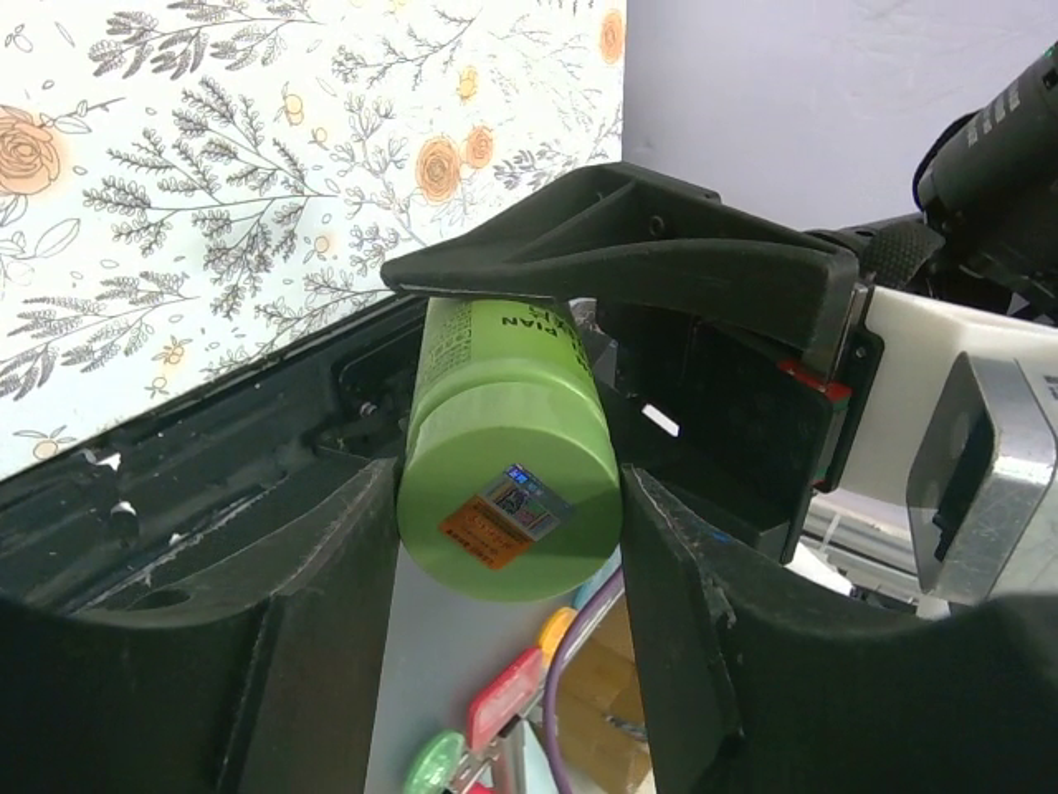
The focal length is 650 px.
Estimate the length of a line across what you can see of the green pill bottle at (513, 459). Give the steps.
Physical size: about 7.8 cm
Opposite edges: (500, 601), (529, 305)
Apparent size = sqrt((529 - 500)^2 + (601 - 305)^2) = 297 px
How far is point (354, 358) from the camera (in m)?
0.386
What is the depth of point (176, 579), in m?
0.328
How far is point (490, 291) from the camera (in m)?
0.178
